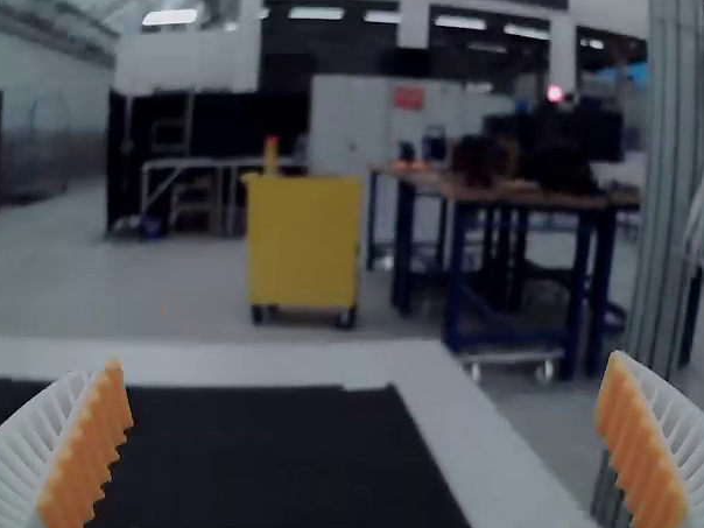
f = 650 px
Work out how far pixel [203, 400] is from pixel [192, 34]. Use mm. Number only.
6618
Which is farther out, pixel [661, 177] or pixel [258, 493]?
pixel [661, 177]
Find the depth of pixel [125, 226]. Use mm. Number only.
7011
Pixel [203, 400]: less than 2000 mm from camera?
Yes
